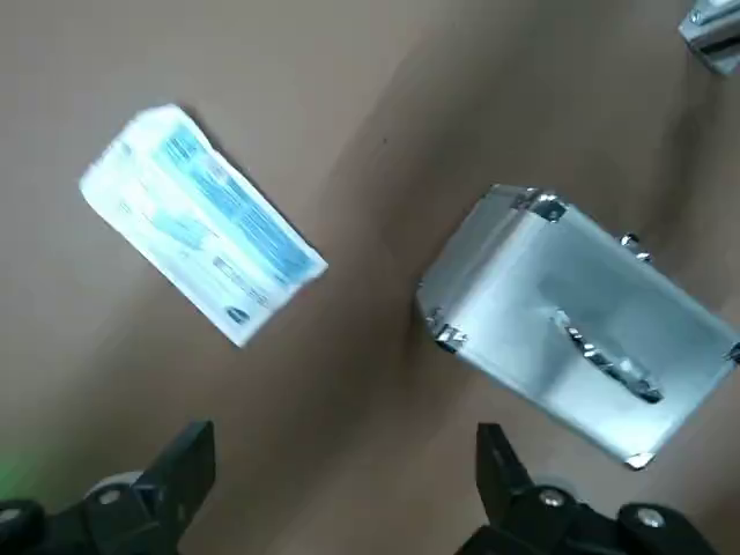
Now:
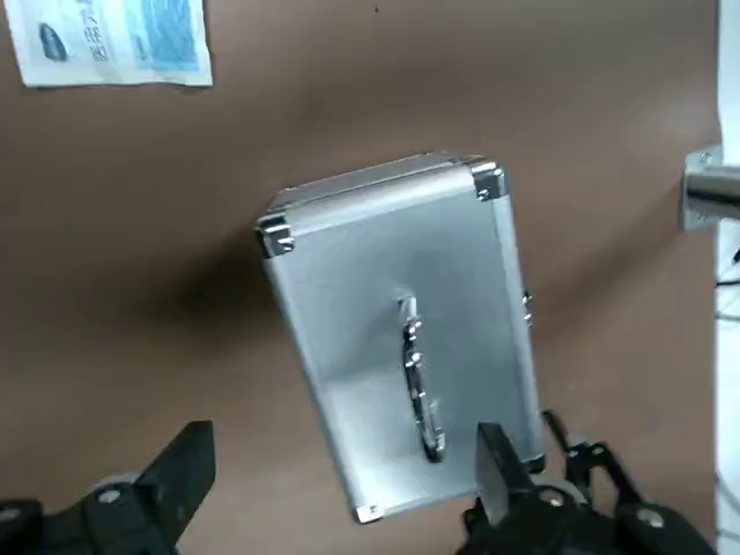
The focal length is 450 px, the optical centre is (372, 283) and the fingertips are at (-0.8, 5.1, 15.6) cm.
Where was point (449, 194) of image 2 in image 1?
[532, 235]
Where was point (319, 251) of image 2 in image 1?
[481, 325]
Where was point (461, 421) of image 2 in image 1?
[661, 360]
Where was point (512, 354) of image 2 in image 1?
[651, 287]
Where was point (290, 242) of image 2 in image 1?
[462, 334]
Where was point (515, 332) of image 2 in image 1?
[642, 275]
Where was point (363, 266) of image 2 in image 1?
[513, 314]
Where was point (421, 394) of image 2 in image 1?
[611, 365]
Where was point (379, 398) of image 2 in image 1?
[585, 380]
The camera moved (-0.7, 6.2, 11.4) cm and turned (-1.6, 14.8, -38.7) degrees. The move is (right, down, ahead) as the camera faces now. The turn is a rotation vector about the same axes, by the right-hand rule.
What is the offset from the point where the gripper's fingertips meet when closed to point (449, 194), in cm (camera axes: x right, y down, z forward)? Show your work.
In image 1: (532, 235)
Lens distortion: small
Corrected for the turn = (532, 235) rotated by (1.6, -14.8, 38.7) degrees = (417, 294)
Shift in y = 294 - 194 = 100 px
Pixels from centre = 294 - 283 = 11 px
Depth = (focal length * move down - pixels from centre * move ahead) / shift = (450 * 6.2 - 11 * 11.4) / 100 = (2790 - 125.4) / 100 = 2664.6 / 100 = 26.6 cm
Right of the camera = (x - centre x) * depth / focal length = (449 - 372) * 26.6 / 450 = 4.6 cm
Down from the camera = (y - centre y) * depth / focal length = (194 - 283) * 26.6 / 450 = -5.3 cm
Offset = (right, down, depth) - fingertips = (4.6, -5.3, 26.6) - (-0.8, 5.1, 15.6) = (5.4, -10.4, 11.0) cm
Would closing now pinch that exact spot? no
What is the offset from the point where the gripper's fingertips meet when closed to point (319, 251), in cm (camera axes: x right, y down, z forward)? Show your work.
In image 1: (481, 325)
Lens distortion: small
Corrected for the turn = (481, 325) rotated by (1.6, -14.8, 38.7) degrees = (326, 333)
Shift in y = 333 - 251 = 82 px
Pixels from centre = 333 - 283 = 50 px
Depth = (focal length * move down - pixels from centre * move ahead) / shift = (450 * 6.2 - 50 * 11.4) / 82 = (2790 - 570) / 82 = 2220 / 82 = 27.1 cm
Right of the camera = (x - centre x) * depth / focal length = (319 - 372) * 27.1 / 450 = -3.2 cm
Down from the camera = (y - centre y) * depth / focal length = (251 - 283) * 27.1 / 450 = -1.9 cm
Offset = (right, down, depth) - fingertips = (-3.2, -1.9, 27.1) - (-0.8, 5.1, 15.6) = (-2.4, -7.0, 11.5) cm
Would closing now pinch that exact spot? no
